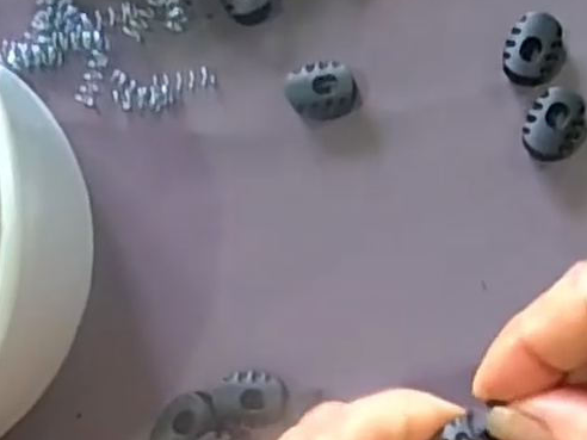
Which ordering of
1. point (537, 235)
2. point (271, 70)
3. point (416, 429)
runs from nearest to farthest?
point (416, 429), point (537, 235), point (271, 70)

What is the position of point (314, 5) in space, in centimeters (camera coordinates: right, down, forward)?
(0.7, -7.2, 27.2)

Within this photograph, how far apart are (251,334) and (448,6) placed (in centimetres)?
12.4

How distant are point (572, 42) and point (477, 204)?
0.196 ft

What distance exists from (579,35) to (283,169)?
0.343 feet

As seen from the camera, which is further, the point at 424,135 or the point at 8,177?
the point at 424,135

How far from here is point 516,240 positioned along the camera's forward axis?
25.0 centimetres

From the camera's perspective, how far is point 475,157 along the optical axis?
0.836 feet

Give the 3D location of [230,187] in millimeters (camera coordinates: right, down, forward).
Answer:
(-20, -10, 269)

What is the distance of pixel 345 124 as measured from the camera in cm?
26.5

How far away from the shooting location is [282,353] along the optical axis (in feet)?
0.859

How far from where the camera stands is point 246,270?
26.7 centimetres

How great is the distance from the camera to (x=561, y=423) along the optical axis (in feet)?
0.570

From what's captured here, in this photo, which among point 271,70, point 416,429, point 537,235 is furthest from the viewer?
point 271,70

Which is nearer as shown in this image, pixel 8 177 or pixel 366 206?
pixel 8 177

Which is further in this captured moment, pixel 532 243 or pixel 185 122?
pixel 185 122

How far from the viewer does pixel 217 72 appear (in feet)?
0.905

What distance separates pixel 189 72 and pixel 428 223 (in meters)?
0.095

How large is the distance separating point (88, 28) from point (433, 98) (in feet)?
0.387

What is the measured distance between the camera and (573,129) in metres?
0.242

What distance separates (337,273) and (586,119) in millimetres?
94

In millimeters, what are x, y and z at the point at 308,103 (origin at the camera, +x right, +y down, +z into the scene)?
(5, -37, 259)

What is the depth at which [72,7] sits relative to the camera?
11.18 inches
